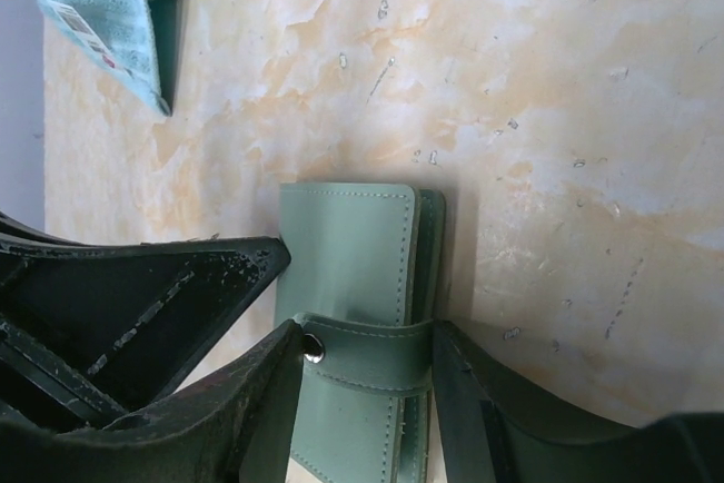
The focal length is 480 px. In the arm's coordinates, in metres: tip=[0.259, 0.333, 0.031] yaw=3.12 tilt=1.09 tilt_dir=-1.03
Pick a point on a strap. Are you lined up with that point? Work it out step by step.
Strap: at (376, 360)
Where the gripper would land if lowered straight down: (368, 328)
Error right in the picture ≈ 0.004 m
Error up in the picture ≈ -0.009 m
Picture right, in the arm's axes = (cos(yaw), sin(yaw)) = (cos(3.12), sin(3.12)) = (-1.000, 0.022)
Picture up, in the arm's axes = (-sin(yaw), cos(yaw)) = (-0.022, -1.000)
Move = error right · picture right + error up · picture up = 0.004 · (-1.000, 0.022) + (-0.009) · (-0.022, -1.000) = (-0.004, 0.009) m
Target = tip + move = (0.259, 0.333) + (-0.004, 0.009) = (0.255, 0.342) m
Length of the move = √((-0.004)² + 0.009²) = 0.010 m
Lined up (within 0.02 m)? 0.010 < 0.02, so yes
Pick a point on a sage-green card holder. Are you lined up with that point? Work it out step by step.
Sage-green card holder: at (359, 230)
Where the gripper would land if lowered straight down: (368, 328)
Error right in the picture ≈ -0.008 m
Error up in the picture ≈ 0.031 m
Picture right, in the arm's axes = (cos(yaw), sin(yaw)) = (cos(3.12), sin(3.12)) = (-1.000, 0.022)
Picture up, in the arm's axes = (-sin(yaw), cos(yaw)) = (-0.022, -1.000)
Move = error right · picture right + error up · picture up = -0.008 · (-1.000, 0.022) + 0.031 · (-0.022, -1.000) = (0.007, -0.031) m
Target = tip + move = (0.259, 0.333) + (0.007, -0.031) = (0.266, 0.302) m
Length of the move = √(0.007² + (-0.031)²) = 0.032 m
Lined up (within 0.02 m)? 0.032 ≥ 0.02, so no
